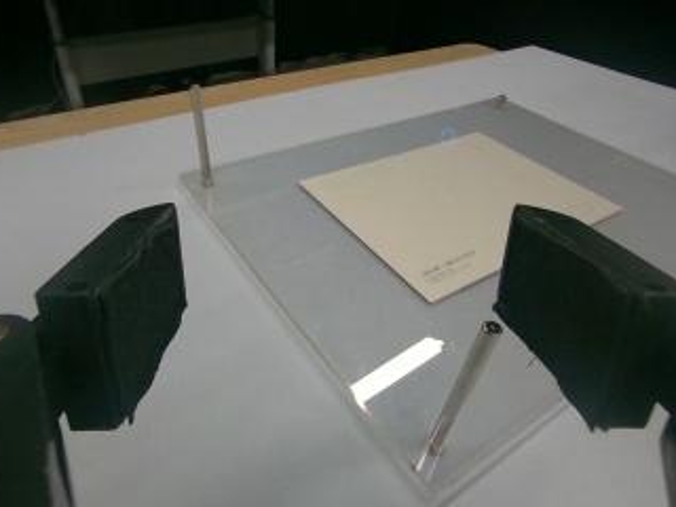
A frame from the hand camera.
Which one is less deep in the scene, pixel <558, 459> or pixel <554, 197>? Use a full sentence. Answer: Of pixel <554, 197> and pixel <558, 459>, the one nearer the lens is pixel <558, 459>.
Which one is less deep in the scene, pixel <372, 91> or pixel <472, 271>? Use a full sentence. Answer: Of pixel <472, 271> and pixel <372, 91>, the one nearer the lens is pixel <472, 271>.
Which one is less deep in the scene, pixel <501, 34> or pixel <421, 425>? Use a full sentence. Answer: Of pixel <421, 425> and pixel <501, 34>, the one nearer the lens is pixel <421, 425>.
